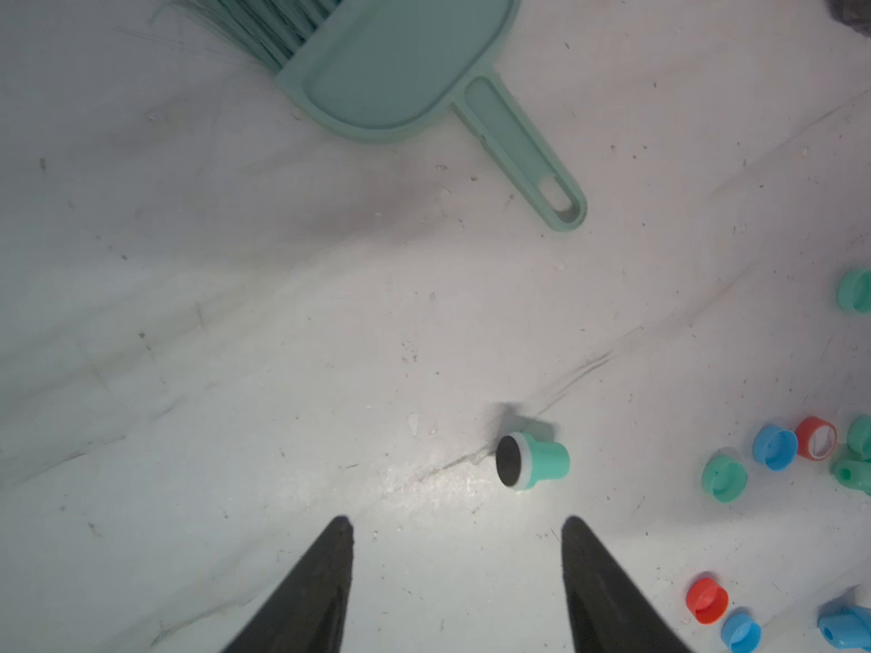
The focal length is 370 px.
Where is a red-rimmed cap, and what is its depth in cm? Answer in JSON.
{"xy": [816, 435], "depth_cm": 24.2}
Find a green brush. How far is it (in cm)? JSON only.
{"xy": [377, 65], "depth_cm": 15.6}
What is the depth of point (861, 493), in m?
0.272
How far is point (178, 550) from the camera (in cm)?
17.8
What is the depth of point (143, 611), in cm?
18.0
